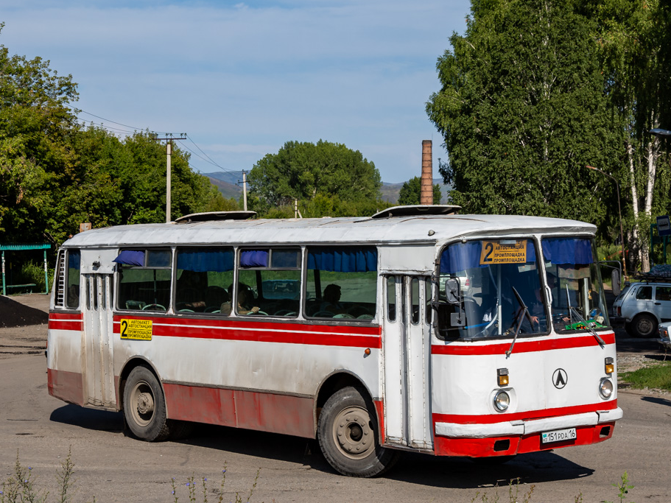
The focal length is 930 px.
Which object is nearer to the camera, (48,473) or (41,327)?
(48,473)

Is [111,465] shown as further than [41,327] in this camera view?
No

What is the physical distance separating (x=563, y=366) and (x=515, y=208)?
46641mm

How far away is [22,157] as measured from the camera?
49.6 meters

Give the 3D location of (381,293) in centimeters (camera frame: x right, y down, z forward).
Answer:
(48, 44, 972)

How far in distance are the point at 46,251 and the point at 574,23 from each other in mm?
35996

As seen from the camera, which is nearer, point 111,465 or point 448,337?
point 448,337

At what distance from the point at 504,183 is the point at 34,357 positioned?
35.5 meters

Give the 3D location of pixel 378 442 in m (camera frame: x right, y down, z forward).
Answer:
(0.44, 1.98, 9.67)

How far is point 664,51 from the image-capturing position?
25787 millimetres

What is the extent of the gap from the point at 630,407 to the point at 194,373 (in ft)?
25.0

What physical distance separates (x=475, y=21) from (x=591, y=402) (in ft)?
171

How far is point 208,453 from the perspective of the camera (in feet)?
38.5

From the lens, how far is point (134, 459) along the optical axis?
11.2 m

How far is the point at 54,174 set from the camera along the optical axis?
55858 mm

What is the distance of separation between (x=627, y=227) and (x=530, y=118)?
927cm

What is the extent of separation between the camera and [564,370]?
9223 millimetres

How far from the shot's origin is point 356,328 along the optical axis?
9881 millimetres

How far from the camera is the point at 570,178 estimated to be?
2145 inches

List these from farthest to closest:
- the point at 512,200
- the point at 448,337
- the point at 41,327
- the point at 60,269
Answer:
the point at 512,200 → the point at 41,327 → the point at 60,269 → the point at 448,337

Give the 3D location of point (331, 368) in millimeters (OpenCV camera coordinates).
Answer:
(-39, 1268, 10117)

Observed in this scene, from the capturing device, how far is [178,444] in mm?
12440

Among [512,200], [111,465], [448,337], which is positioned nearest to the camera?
[448,337]
